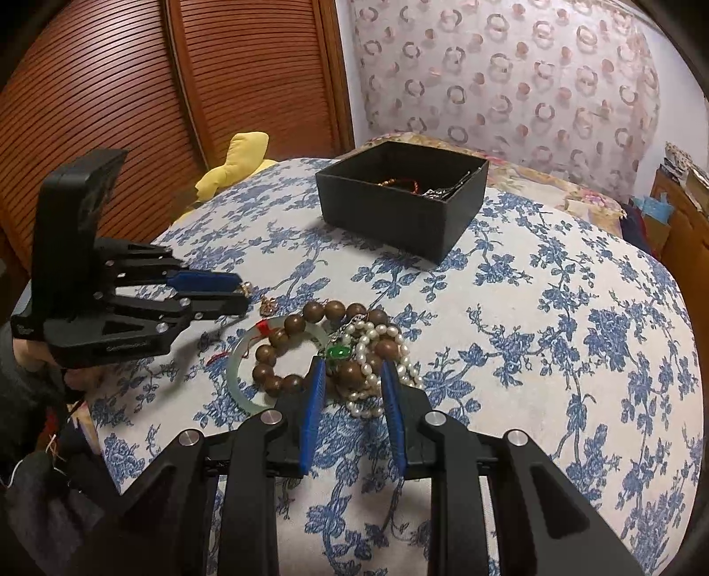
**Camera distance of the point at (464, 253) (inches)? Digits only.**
8.6

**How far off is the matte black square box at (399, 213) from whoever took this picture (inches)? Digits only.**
8.0

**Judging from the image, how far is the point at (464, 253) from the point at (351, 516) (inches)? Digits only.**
8.2

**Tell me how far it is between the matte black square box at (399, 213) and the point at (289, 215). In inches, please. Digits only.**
5.9

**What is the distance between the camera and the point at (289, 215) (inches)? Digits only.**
11.8

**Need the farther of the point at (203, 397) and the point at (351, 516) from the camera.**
point at (203, 397)

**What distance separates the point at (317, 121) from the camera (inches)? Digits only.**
42.2

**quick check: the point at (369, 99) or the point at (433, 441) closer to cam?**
point at (433, 441)

